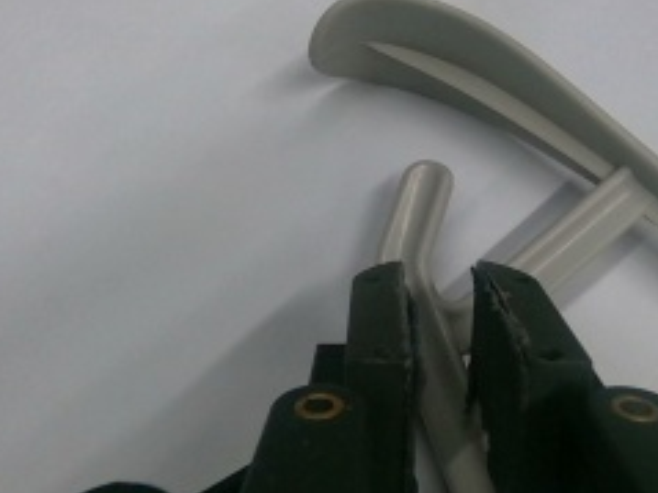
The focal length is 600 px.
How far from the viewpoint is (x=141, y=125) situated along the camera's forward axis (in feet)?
0.50

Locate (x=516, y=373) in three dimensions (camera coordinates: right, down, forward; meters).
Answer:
(0.024, 0.016, 0.073)

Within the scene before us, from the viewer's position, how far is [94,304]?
0.13 m

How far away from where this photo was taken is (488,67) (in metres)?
0.13

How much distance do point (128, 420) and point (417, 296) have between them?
62 millimetres

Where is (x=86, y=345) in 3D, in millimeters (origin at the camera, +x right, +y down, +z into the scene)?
(-50, 21, 127)

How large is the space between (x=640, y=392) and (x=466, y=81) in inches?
3.35

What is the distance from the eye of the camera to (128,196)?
142mm

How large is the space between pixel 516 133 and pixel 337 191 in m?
0.04

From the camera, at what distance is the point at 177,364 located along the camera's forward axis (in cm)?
12.4

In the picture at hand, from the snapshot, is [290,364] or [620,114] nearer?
[290,364]

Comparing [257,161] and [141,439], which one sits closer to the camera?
[141,439]

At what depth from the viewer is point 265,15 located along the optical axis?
16.6cm

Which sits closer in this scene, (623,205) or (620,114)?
(623,205)

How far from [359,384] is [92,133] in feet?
0.35

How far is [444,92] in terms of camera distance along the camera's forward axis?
0.14 meters

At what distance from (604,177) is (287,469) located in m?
0.09

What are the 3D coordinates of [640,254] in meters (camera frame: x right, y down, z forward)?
(0.069, 0.002, 0.127)

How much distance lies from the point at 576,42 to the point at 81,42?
5.18 inches

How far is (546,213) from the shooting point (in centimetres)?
13.5

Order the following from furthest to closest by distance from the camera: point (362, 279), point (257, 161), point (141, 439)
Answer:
point (257, 161)
point (141, 439)
point (362, 279)

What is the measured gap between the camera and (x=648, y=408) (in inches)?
2.54

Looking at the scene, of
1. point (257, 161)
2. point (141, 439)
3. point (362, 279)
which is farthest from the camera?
point (257, 161)
